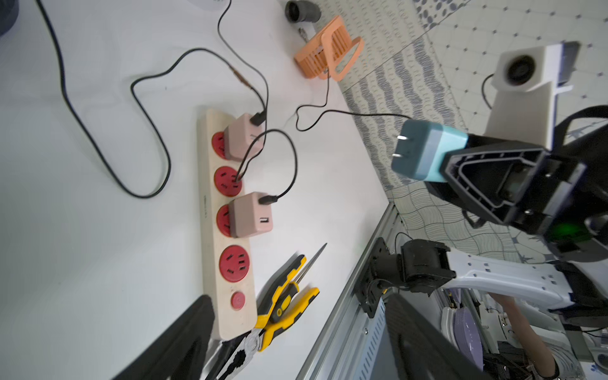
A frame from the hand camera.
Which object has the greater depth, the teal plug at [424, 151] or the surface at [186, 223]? That would be the surface at [186, 223].
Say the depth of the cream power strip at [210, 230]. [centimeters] About 22.8 cm from the camera.
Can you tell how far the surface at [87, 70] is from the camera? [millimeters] The depth is 207 mm.
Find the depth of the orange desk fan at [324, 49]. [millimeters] It's about 443 mm away.
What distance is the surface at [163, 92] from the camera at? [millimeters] Close to 257 mm.
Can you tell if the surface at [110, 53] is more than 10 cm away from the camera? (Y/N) Y
